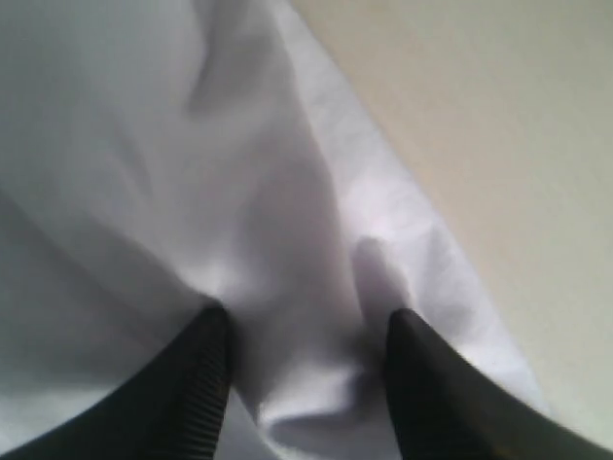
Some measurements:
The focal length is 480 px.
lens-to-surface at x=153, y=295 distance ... 114 millimeters.
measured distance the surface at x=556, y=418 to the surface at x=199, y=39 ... 144 millimeters.
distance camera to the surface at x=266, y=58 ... 109 millimeters.
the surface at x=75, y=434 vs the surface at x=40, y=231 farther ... The surface at x=40, y=231.
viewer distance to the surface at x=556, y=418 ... 144 millimeters.
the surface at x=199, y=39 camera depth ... 110 millimeters.
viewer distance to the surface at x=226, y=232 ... 114 millimeters.
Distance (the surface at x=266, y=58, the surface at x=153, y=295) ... 61 millimeters.
